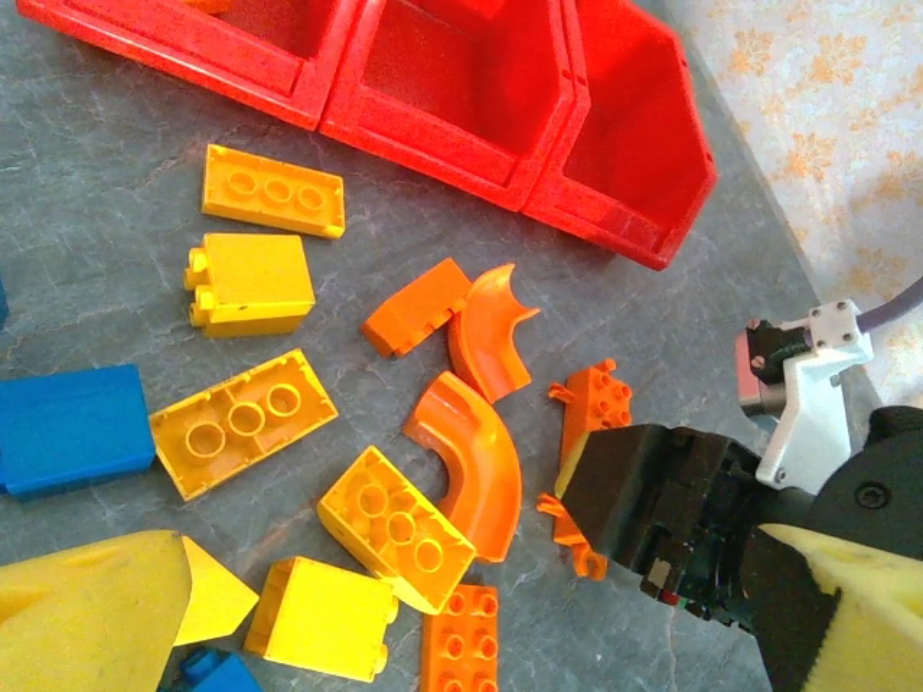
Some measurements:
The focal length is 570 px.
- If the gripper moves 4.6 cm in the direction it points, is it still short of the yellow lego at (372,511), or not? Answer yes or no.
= yes
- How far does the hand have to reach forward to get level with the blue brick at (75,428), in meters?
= 0.072
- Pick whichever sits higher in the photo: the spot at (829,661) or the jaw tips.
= the jaw tips
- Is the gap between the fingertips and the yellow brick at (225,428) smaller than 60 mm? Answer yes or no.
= no
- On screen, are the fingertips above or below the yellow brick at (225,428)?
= below
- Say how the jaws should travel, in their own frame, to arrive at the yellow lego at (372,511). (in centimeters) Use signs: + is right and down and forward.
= (-3.5, 8.3, 10.2)
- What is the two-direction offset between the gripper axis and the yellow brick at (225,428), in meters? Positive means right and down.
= (-0.086, 0.044)
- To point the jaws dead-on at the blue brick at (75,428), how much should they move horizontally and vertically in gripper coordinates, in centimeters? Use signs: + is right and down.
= (-11.8, 2.5)
